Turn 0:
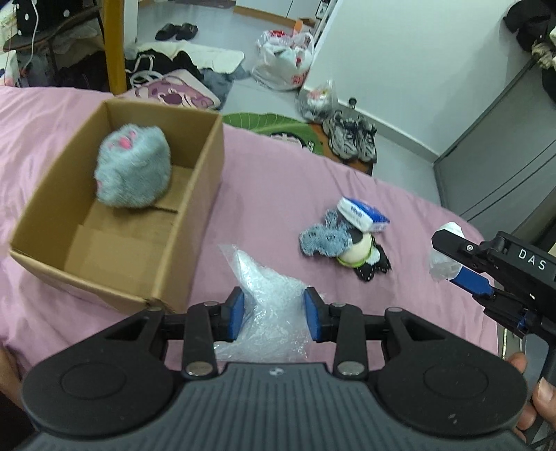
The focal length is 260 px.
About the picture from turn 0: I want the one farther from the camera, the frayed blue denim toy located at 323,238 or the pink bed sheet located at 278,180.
the pink bed sheet
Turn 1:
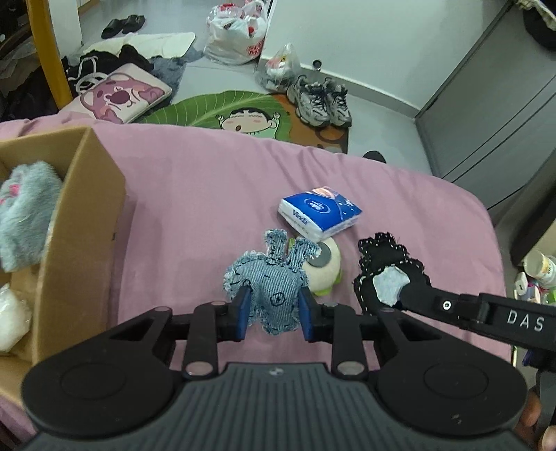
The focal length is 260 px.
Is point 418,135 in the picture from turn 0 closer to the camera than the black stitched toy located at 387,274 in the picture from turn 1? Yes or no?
no
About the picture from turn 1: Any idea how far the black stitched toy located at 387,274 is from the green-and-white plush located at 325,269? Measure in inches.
roughly 2.5 in
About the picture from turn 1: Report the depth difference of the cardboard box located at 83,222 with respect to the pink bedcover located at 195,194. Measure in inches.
roughly -4.0 in
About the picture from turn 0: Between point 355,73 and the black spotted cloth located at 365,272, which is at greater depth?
point 355,73
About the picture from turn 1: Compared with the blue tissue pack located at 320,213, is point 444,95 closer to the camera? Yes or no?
no
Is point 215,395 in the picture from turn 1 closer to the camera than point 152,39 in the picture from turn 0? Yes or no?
yes
